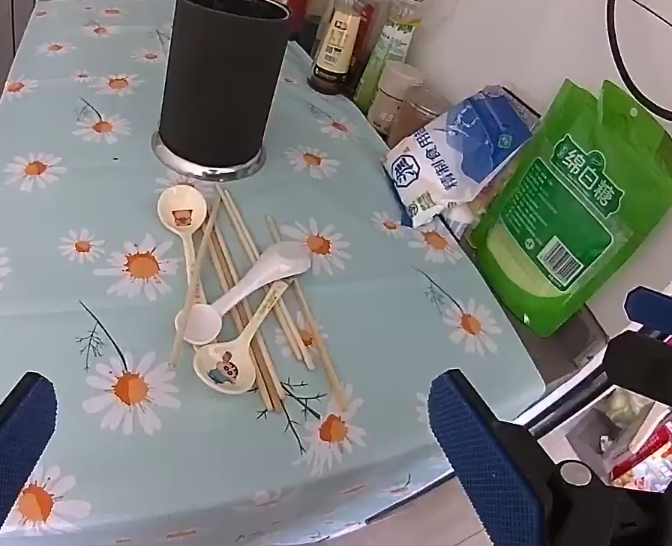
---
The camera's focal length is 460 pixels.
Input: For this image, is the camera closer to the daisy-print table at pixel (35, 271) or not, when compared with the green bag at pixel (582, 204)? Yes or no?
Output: yes
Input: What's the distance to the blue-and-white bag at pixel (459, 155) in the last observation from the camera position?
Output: 48.0 cm
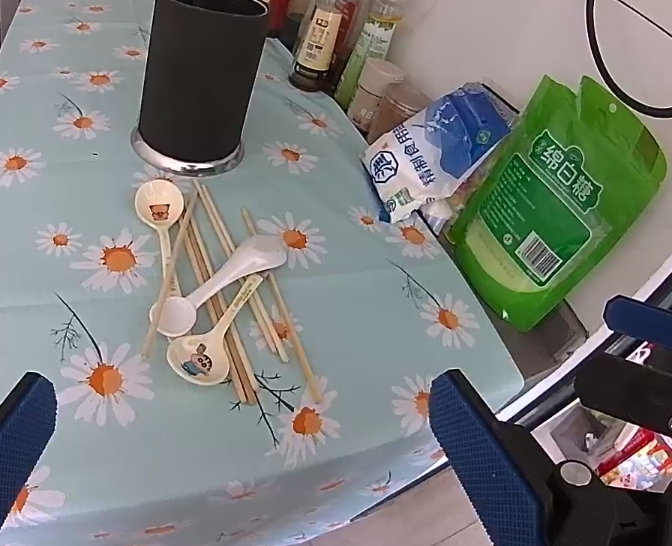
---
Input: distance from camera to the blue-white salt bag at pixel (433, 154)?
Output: 48.7 cm
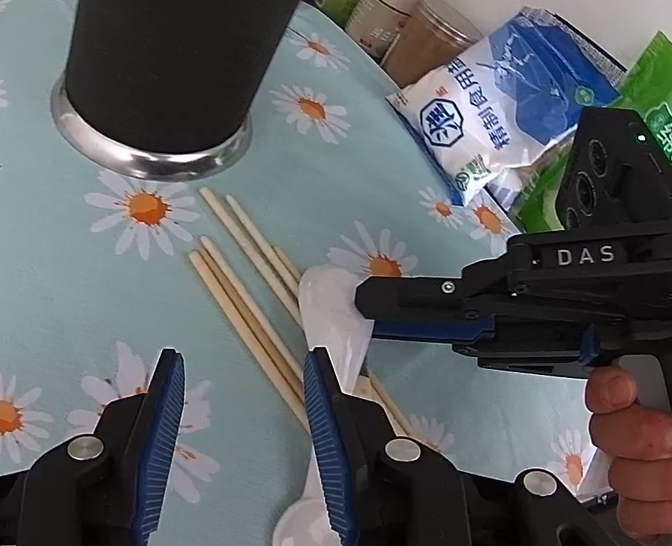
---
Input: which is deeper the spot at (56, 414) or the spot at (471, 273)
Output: the spot at (471, 273)
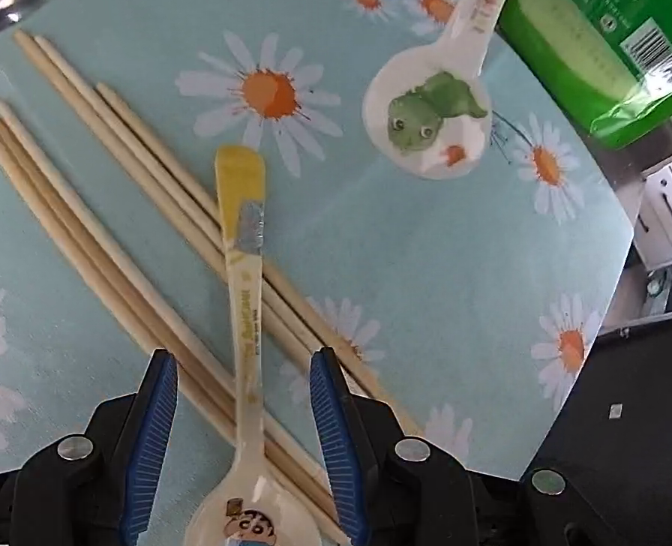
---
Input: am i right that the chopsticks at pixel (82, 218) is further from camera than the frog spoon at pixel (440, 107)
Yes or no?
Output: yes
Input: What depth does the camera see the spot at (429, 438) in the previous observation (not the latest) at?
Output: 21.7 cm
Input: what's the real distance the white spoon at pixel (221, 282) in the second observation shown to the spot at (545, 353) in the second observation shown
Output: 32.7 cm
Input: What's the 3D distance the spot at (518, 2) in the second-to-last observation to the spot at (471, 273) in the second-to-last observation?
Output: 32.0 cm
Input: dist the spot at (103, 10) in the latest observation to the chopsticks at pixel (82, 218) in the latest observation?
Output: 9.4 cm
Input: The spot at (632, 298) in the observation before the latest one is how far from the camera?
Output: 14.8 cm
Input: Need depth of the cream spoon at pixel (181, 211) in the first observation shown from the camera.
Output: 38.1 cm
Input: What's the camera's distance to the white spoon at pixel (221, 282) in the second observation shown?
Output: 33.1 cm
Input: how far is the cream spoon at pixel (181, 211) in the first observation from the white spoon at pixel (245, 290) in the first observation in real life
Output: 10.6 cm
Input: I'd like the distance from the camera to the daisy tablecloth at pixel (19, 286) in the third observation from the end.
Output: 27.8 cm
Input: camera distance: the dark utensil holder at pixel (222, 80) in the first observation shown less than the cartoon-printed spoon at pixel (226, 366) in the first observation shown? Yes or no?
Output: no
